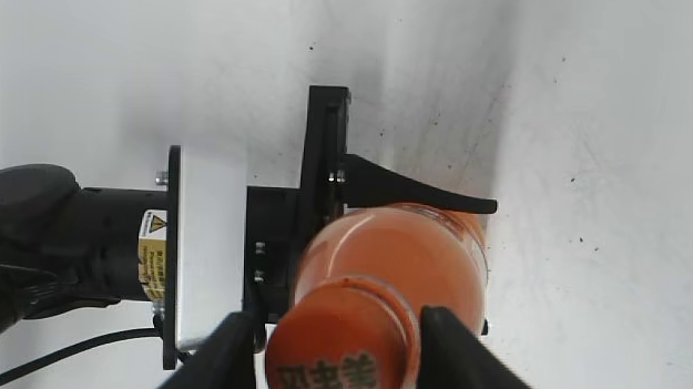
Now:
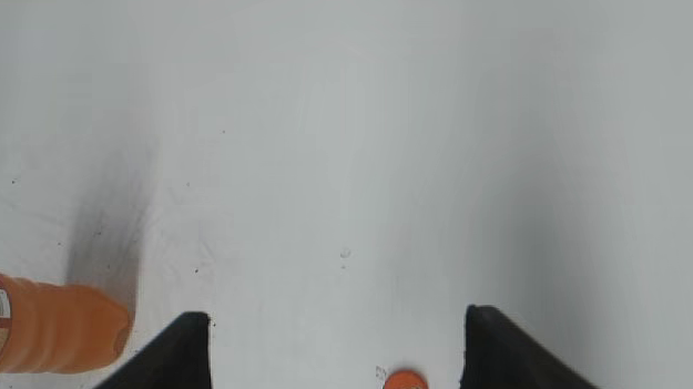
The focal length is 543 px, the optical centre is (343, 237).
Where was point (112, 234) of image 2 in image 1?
[453, 125]
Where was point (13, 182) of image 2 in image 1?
[312, 48]
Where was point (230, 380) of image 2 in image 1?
[613, 313]
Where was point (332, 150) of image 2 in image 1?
out of view
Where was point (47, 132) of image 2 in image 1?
out of view
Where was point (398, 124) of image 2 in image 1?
out of view
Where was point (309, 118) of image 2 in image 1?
out of view
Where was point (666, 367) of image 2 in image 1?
out of view
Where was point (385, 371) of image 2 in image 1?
out of view
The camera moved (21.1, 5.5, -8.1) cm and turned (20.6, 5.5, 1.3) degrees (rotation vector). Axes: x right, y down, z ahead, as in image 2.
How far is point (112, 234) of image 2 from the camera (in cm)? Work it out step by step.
Match in image 1: (453, 125)
Lens distortion: small
With the camera's turn undone = (453, 125) rotated by (-20.6, -5.5, -1.3) degrees = (398, 321)
Disparity in x = 398 - 112 = 286 px
Pixels from centre = 398 - 343 = 55 px
Depth = (focal length * move right - pixels from centre * move ahead) / disparity = (543 * 21.1 - 55 * (-8.1)) / 286 = (11457.3 - (-445.5)) / 286 = 11902.8 / 286 = 41.6 cm
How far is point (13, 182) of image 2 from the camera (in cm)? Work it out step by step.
Match in image 1: (312, 48)
Lens distortion: small
With the camera's turn undone = (312, 48) rotated by (-20.6, -5.5, -1.3) degrees = (260, 251)
Disparity in x = 260 - 13 = 247 px
Pixels from centre = 260 - 343 = -83 px
Depth = (focal length * move right - pixels from centre * move ahead) / disparity = (543 * 21.1 - (-83) * (-8.1)) / 247 = (11457.3 - 672.3) / 247 = 10785 / 247 = 43.7 cm
